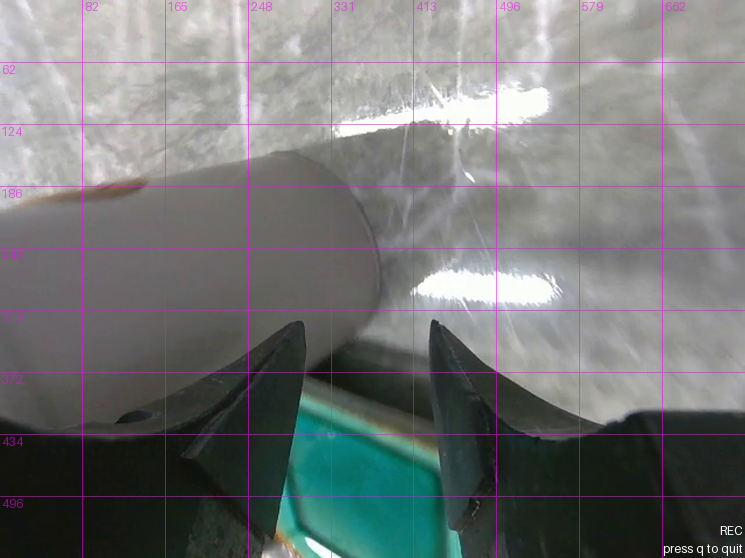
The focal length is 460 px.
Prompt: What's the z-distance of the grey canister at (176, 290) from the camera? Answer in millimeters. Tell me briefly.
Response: Roughly 141 mm from the viewpoint.

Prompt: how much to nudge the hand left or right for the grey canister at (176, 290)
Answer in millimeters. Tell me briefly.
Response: Probably 58 mm left.

